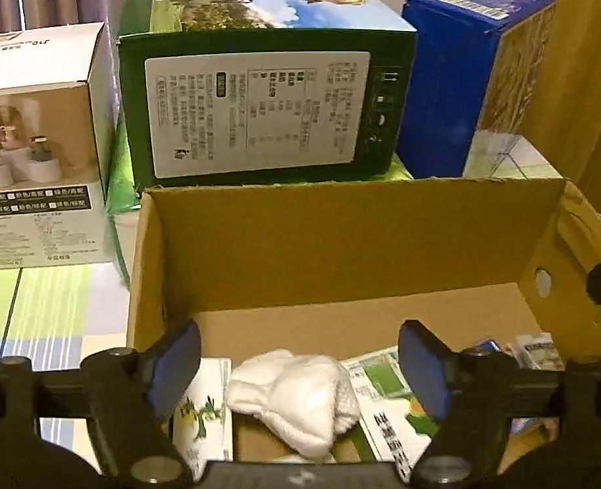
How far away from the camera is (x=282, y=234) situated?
0.352 meters

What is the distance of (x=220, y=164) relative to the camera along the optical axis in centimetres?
34.8

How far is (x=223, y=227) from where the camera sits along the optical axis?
1.111 feet

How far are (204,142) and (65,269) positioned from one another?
7.83 inches

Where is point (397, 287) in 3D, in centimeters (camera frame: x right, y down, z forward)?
(8.4, 3.7, 42.0)

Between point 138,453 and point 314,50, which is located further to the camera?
point 314,50

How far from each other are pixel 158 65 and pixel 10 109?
0.125 metres

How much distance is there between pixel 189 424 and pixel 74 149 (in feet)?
0.716

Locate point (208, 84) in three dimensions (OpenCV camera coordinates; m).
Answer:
(-0.060, -0.104, 0.304)

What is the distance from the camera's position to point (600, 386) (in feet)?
0.267

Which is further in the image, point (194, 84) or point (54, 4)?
point (54, 4)

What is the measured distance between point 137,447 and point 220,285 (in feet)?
1.034

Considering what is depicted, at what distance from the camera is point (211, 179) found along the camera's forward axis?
356mm

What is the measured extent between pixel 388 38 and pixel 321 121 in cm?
7.7

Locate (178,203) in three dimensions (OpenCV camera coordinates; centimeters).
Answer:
(-8.0, -2.7, 31.7)

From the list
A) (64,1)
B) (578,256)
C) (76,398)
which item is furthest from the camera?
(64,1)

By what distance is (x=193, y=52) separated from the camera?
0.941ft

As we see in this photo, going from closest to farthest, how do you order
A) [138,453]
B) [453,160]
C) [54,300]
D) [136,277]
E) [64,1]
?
1. [138,453]
2. [136,277]
3. [54,300]
4. [453,160]
5. [64,1]

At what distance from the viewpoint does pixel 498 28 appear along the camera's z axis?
0.343 metres

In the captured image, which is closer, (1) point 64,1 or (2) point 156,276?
(2) point 156,276

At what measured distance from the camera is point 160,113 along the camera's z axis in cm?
31.0

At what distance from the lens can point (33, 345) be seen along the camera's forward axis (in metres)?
0.358

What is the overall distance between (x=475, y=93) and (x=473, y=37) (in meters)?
0.050
